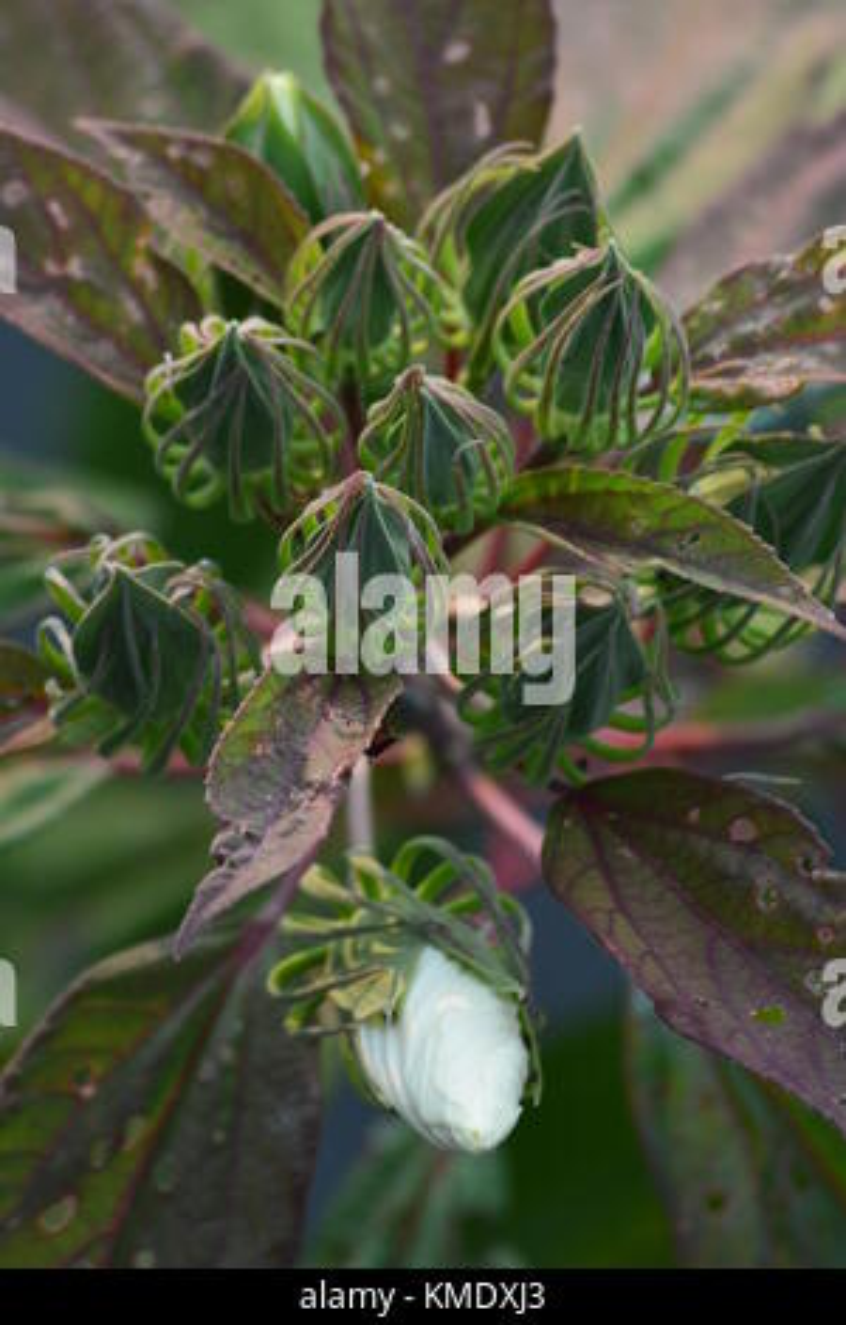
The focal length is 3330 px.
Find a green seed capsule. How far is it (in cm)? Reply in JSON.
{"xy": [593, 353], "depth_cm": 46.2}
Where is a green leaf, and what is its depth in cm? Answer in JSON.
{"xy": [283, 782], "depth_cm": 42.5}
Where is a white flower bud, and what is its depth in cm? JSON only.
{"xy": [449, 1058], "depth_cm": 45.4}
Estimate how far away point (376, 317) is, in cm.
48.2
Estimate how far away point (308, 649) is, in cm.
43.9
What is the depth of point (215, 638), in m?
0.464
